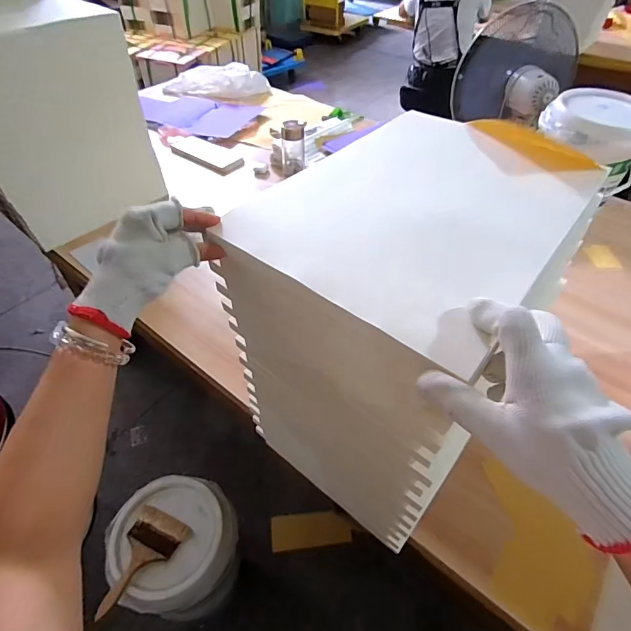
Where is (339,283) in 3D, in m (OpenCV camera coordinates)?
(0.019, -0.026, 0.327)

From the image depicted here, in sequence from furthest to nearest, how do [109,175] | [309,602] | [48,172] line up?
[309,602] > [109,175] > [48,172]

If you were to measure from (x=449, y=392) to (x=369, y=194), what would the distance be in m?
0.238

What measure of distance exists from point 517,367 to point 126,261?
1.017 ft

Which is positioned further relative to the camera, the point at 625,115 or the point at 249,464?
the point at 249,464

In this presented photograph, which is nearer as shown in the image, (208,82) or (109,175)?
(109,175)

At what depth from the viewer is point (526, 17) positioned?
1.396 m

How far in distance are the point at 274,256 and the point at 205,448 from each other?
51.74 inches

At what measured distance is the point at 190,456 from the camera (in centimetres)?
148.0

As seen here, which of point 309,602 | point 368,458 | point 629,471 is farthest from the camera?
point 309,602

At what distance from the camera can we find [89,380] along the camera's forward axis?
1.087 feet

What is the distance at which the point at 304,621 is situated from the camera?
117.7 centimetres

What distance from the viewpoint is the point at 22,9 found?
3.236 feet

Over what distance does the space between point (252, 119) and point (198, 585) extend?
150.0 cm

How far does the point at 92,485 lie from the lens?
329 mm

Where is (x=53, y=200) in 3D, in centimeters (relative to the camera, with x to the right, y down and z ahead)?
(-65.2, -28.7, 100.8)

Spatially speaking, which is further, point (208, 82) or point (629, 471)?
point (208, 82)

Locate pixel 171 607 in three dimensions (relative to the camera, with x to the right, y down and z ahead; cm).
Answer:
(-29.9, 60.6, 83.9)

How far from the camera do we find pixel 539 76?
131.4 cm

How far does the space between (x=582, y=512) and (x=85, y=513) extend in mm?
348

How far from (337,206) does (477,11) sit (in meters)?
2.542

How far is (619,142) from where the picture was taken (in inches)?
39.74

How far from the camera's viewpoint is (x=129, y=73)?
1.022 meters
